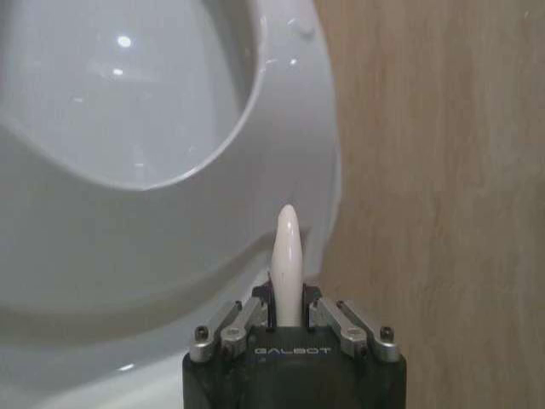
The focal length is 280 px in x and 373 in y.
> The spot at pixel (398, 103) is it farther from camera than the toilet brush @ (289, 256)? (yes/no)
yes
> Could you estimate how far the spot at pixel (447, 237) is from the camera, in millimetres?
That's 428mm.
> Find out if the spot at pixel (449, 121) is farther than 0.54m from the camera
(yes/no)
no
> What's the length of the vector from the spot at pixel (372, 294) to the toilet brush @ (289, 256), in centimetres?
It comes to 42.4cm.
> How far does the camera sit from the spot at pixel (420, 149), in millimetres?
Depth: 458mm.
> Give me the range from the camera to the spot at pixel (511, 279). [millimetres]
Roughly 366mm.
